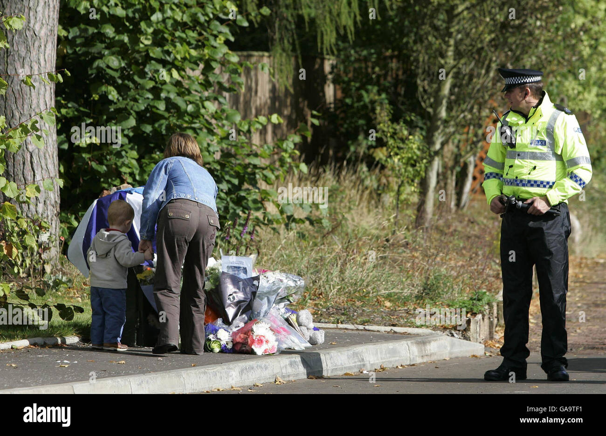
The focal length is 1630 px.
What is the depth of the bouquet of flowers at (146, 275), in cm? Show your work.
Edge pixels: (145, 266), (145, 285)
Real size ≈ 14.8 cm
Size in the image = 285 - 266 = 19 px
Depth = focal length · real size / size in the image = 1630 · 14.8 / 19 = 1269.7 cm
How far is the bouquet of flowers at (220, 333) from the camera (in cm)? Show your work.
Edge pixels: (218, 318), (218, 352)
Real size ≈ 26.8 cm
Size in the image = 352 - 318 = 34 px
Depth = focal length · real size / size in the image = 1630 · 26.8 / 34 = 1284.8 cm
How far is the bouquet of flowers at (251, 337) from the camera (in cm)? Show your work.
Edge pixels: (231, 337), (276, 337)
Real size ≈ 34.7 cm
Size in the image = 276 - 231 = 45 px
Depth = focal length · real size / size in the image = 1630 · 34.7 / 45 = 1256.9 cm
